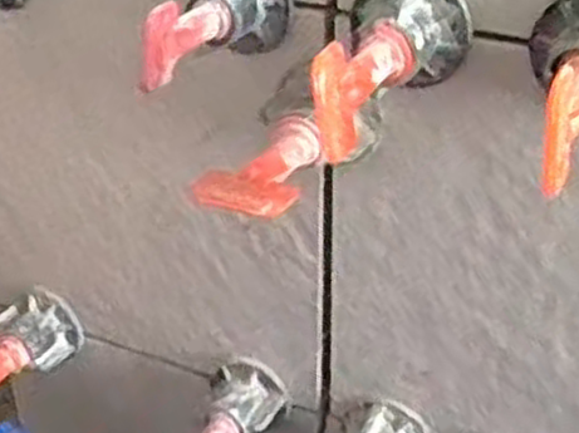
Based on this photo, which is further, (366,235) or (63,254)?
(63,254)

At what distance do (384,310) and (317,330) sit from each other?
29 mm

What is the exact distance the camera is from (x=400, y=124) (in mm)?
273

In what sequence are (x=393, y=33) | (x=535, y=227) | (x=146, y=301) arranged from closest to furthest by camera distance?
(x=393, y=33)
(x=535, y=227)
(x=146, y=301)

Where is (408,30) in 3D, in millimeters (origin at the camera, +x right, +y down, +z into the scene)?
(29, -46, 237)

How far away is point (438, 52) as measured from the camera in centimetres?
25.3

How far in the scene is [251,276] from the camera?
0.33m

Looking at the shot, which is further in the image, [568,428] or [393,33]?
[568,428]

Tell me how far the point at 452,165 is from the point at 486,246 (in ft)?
0.09

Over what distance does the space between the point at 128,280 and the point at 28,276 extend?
0.05m

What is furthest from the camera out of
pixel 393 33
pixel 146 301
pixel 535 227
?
pixel 146 301

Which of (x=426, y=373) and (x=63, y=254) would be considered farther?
(x=63, y=254)

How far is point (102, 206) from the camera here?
0.35m

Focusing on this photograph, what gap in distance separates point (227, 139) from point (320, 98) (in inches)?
3.91

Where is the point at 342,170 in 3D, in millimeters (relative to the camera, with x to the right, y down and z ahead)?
(16, -14, 288)

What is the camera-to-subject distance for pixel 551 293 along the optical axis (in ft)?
0.91

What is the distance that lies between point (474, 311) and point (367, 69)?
10.0 cm

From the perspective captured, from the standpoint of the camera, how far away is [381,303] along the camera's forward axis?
30.9 centimetres

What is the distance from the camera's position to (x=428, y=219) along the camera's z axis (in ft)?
0.93

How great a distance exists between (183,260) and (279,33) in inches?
3.90

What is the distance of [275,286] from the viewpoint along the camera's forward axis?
0.33 meters

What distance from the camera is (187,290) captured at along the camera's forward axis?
0.35 m

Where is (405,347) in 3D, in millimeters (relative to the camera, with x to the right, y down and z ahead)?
(37, 42, 314)
